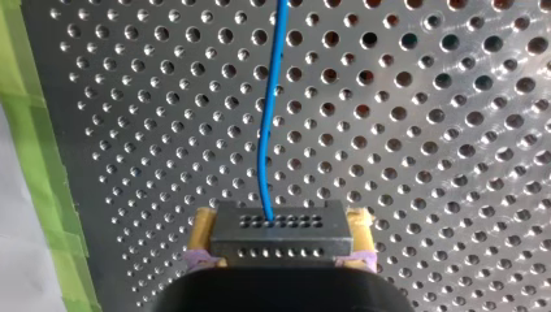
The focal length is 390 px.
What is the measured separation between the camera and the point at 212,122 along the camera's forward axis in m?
0.26

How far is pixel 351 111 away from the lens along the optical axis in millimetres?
229

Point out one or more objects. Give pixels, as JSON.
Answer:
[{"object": "thin blue cable", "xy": [264, 130]}, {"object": "grey connector block", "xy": [282, 229]}]

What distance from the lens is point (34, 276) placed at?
1.267 feet

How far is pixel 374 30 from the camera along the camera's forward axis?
204mm

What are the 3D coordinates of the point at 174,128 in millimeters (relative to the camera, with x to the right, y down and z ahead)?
(-70, -27, 268)

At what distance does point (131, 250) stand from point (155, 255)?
23mm

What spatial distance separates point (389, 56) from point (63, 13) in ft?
0.65

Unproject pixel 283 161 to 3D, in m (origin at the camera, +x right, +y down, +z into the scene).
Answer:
(0.004, -0.003, 0.256)

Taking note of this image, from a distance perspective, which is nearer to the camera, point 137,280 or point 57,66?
point 57,66

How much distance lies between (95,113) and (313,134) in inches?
6.08

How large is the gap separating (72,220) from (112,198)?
0.174ft

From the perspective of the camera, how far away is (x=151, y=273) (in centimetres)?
34.5

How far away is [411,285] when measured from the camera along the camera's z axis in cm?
28.4

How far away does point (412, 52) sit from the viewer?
0.20 meters

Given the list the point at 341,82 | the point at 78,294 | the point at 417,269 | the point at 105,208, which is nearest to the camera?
the point at 341,82

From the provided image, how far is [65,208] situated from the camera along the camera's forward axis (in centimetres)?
32.9

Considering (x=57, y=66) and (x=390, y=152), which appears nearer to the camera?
(x=390, y=152)
